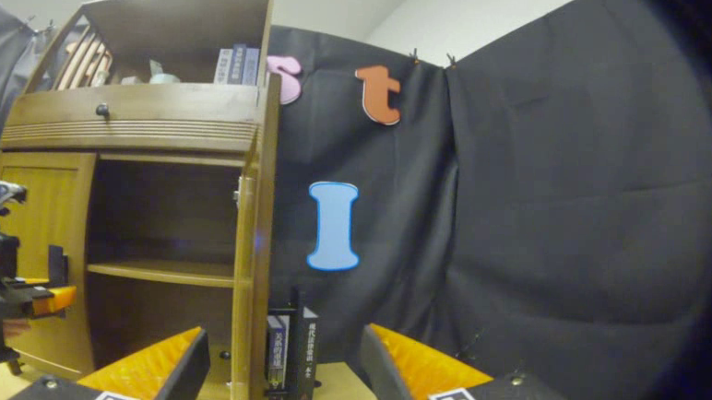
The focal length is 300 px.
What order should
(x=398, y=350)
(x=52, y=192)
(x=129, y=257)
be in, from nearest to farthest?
(x=398, y=350) → (x=52, y=192) → (x=129, y=257)

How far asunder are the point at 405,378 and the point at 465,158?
1.066 metres

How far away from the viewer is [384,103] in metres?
1.077

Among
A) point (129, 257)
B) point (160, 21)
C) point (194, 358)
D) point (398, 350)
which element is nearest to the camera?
point (194, 358)

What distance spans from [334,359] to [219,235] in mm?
589

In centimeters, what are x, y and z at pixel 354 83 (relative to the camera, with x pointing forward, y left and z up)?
(105.6, -1.5, 50.4)

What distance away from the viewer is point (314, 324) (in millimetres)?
580

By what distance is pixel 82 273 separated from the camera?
1.020 feet

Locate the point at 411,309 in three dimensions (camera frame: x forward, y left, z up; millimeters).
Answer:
(931, -206, -410)

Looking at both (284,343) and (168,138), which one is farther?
(284,343)

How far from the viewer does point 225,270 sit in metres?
0.535

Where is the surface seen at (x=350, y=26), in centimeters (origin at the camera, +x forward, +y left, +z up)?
(224.9, -6.1, 176.6)

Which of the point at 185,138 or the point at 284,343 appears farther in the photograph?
the point at 284,343

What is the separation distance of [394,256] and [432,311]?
0.292 metres

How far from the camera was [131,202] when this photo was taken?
60.3 cm

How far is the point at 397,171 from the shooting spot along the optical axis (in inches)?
40.31

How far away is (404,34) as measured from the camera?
181.9cm

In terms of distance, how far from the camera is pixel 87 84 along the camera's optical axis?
1.863 feet

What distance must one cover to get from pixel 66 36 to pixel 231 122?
65.0 centimetres

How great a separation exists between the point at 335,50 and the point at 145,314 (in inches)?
49.44

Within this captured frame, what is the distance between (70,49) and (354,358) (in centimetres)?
166.2

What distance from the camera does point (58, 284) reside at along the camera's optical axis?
26.3cm
